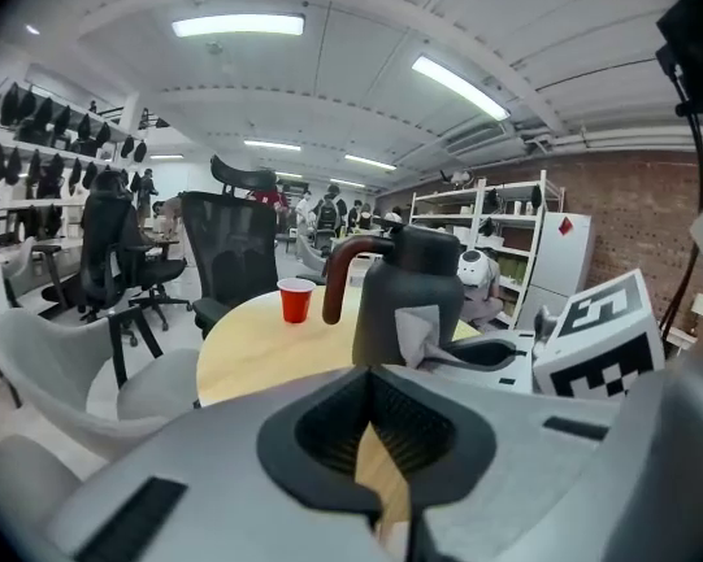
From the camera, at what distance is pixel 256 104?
2496 millimetres

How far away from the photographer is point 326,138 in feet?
12.536

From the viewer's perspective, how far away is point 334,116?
9.351ft

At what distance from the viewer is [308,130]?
3505 millimetres

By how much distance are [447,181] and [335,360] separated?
13.697 feet

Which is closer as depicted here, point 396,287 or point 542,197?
point 396,287

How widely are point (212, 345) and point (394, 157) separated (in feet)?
17.639

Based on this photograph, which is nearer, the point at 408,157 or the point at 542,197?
the point at 542,197

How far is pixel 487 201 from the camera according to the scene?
235.4cm

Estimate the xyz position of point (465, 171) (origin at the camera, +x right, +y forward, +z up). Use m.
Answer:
(1.983, 2.802, 1.910)

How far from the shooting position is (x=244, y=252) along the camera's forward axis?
3.050ft

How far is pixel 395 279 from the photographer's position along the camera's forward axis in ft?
0.673

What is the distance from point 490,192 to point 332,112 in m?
2.853

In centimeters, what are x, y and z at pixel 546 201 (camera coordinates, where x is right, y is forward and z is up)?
(255.9, 175.8, 102.3)

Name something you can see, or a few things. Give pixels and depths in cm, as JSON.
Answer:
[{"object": "red cup", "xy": [296, 299], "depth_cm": 36.9}]

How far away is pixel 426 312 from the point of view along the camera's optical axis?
0.591 feet

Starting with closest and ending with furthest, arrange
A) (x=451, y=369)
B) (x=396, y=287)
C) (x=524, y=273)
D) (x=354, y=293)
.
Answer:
(x=451, y=369)
(x=396, y=287)
(x=354, y=293)
(x=524, y=273)

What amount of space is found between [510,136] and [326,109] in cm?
290.5
